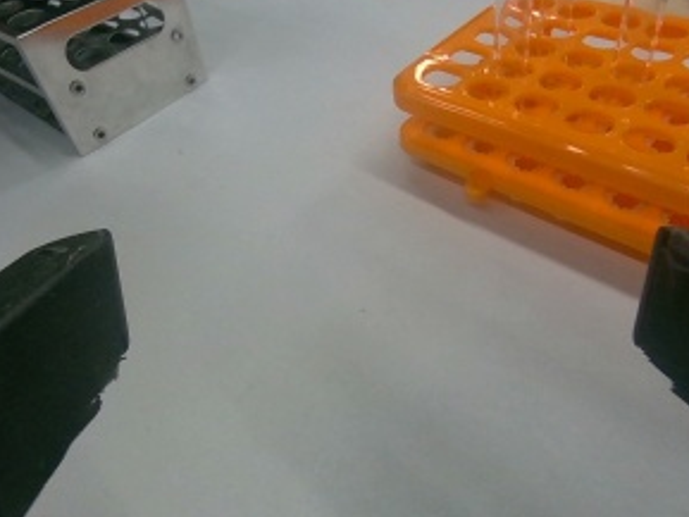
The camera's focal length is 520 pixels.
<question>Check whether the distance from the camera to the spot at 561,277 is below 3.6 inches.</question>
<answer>No.</answer>
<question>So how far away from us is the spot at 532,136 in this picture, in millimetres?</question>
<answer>203 millimetres.</answer>
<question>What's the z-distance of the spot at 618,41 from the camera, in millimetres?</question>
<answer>235 millimetres.</answer>
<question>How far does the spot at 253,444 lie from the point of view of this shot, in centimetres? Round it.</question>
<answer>18 centimetres.</answer>
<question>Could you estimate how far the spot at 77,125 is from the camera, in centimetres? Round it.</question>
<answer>29 centimetres.</answer>
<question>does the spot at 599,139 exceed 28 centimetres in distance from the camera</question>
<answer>No.</answer>
